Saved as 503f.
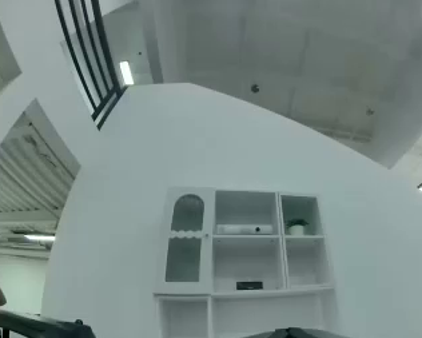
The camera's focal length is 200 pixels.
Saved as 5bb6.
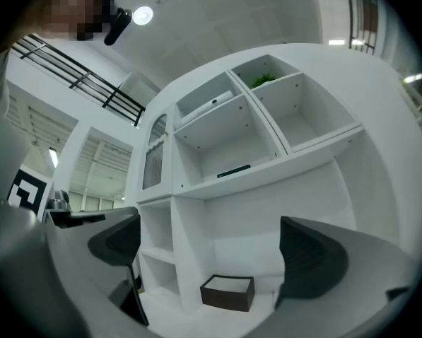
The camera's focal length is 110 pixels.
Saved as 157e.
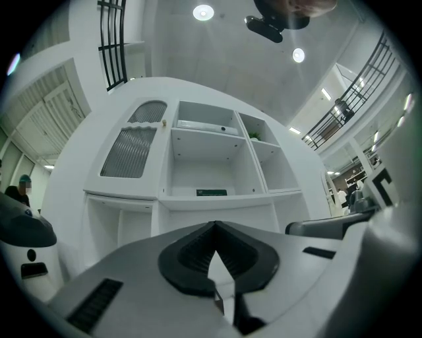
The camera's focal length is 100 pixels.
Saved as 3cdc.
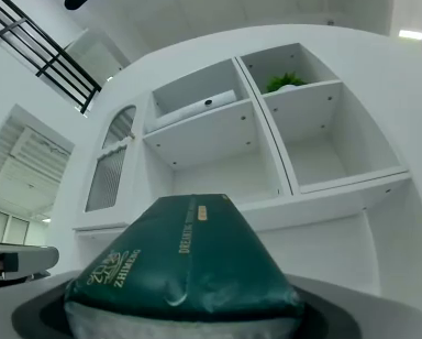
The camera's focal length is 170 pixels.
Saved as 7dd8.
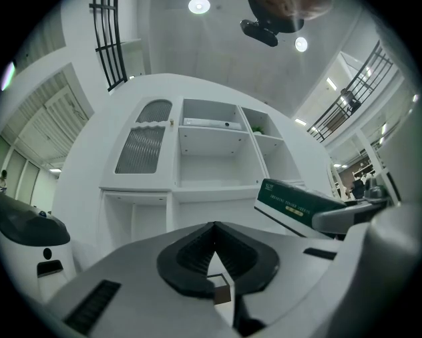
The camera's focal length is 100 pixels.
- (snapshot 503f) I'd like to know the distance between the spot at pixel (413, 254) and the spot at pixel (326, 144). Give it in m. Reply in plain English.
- Roughly 1.41 m in a straight line.
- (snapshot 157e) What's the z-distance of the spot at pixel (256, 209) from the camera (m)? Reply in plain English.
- Looks like 0.58 m.
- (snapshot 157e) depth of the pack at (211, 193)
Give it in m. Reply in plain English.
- Estimated at 0.47 m.
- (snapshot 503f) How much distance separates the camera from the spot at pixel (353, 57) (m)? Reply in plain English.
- I'd estimate 2.92 m.
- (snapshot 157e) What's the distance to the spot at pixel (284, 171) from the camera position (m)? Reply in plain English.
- The depth is 0.55 m.
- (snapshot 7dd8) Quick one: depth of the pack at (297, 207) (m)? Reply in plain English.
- About 0.13 m from the camera.
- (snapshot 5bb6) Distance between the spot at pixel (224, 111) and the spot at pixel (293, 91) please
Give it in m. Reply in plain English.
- Looks like 0.34 m.
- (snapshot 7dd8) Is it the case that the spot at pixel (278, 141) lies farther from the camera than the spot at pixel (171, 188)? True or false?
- true
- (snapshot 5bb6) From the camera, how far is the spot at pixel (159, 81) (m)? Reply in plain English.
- Roughly 2.66 m.
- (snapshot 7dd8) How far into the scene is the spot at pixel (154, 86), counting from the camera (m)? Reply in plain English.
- Depth: 1.15 m.
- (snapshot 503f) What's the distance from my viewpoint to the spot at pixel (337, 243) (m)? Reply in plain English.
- Close to 1.18 m.
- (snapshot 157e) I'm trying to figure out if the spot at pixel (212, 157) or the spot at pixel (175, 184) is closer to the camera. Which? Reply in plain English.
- The spot at pixel (175, 184) is in front.
